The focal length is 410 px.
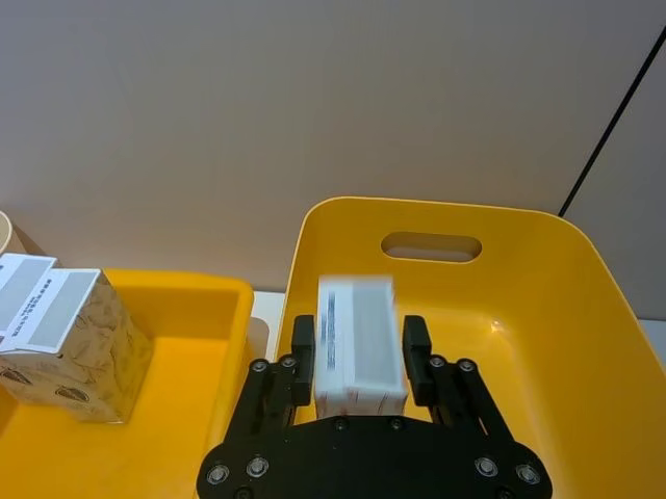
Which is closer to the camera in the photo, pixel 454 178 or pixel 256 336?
pixel 454 178

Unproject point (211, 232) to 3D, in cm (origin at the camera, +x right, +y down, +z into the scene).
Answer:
(-10.2, -1.4, 34.0)

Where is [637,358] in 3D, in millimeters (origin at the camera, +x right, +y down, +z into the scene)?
(174, 63, 233)

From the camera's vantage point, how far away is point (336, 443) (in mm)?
116

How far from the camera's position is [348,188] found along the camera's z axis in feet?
0.985

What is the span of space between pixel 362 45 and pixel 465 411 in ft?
0.635

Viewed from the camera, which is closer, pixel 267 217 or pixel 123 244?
pixel 267 217

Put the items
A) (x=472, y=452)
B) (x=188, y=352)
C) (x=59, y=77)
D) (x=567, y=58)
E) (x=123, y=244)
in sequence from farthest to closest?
(x=123, y=244) → (x=188, y=352) → (x=59, y=77) → (x=567, y=58) → (x=472, y=452)

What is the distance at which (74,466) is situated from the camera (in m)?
0.272

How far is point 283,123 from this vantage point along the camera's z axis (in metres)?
0.265

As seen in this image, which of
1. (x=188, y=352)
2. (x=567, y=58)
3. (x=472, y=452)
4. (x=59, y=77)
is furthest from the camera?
(x=188, y=352)

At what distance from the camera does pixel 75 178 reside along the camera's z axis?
30.8 centimetres

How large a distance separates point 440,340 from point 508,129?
18.6cm

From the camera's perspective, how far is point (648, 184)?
0.277 m

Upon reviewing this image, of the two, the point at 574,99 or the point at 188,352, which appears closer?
the point at 574,99

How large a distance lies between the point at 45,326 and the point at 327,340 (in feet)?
0.582

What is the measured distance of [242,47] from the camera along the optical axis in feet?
0.761

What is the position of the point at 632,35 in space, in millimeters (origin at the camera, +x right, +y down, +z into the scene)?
(157, -113, 215)

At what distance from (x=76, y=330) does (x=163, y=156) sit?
0.129m

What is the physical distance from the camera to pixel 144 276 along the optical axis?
298mm

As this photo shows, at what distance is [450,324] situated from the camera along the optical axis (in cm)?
36.8

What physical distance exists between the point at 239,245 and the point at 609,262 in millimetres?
307

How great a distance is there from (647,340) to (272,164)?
0.255 m
